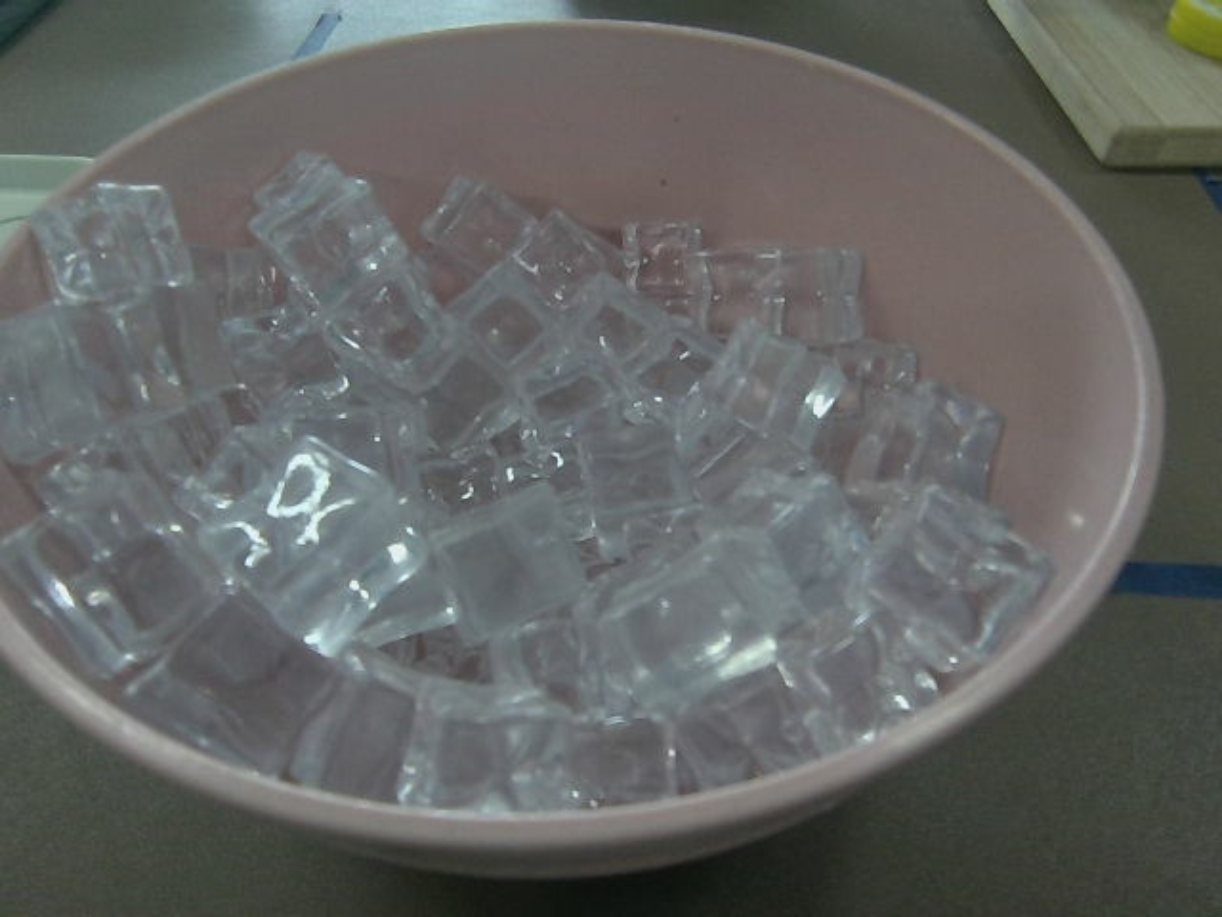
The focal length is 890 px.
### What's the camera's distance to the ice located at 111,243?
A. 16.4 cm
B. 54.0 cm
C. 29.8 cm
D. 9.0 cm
A. 16.4 cm

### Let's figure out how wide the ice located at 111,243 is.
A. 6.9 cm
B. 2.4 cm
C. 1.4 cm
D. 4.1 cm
B. 2.4 cm

